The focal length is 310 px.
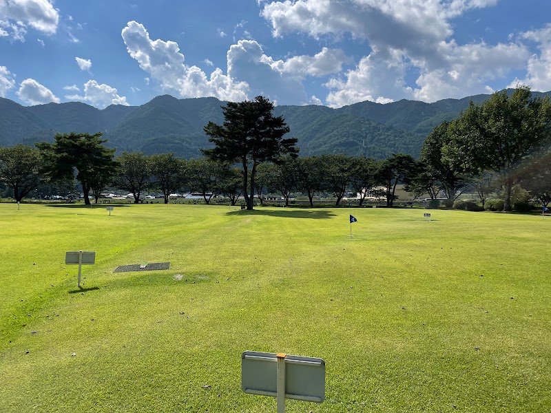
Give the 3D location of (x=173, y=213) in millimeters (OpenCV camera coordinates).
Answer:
(-12756, 816, 38406)

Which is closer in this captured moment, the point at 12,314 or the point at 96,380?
the point at 96,380

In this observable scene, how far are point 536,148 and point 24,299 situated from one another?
5738 centimetres

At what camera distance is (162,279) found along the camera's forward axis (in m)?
9.63

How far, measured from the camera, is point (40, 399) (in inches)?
162

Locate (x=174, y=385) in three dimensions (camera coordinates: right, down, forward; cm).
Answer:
(-144, 255, 439)

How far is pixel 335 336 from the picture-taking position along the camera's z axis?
18.8 ft

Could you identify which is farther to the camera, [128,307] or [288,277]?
[288,277]

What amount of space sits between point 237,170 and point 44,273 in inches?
2658

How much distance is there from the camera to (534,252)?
12.8 metres

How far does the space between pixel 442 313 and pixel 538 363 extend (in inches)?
79.3

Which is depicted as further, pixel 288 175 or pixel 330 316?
pixel 288 175

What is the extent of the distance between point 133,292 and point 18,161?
253 feet

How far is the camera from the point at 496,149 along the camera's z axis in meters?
45.6

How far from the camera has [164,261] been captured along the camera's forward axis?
1212cm

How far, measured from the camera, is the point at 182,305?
24.4 ft

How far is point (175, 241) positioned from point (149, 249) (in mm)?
2380

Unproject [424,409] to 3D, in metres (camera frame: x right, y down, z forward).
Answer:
(1.88, 2.56, 3.88)

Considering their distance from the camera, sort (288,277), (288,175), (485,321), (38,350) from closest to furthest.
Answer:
(38,350)
(485,321)
(288,277)
(288,175)

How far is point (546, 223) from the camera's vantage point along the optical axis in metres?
24.7

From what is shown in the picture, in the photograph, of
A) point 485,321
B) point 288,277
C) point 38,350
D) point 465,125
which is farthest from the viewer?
point 465,125

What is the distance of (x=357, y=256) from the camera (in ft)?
42.4

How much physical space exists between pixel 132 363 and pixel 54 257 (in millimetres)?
10198
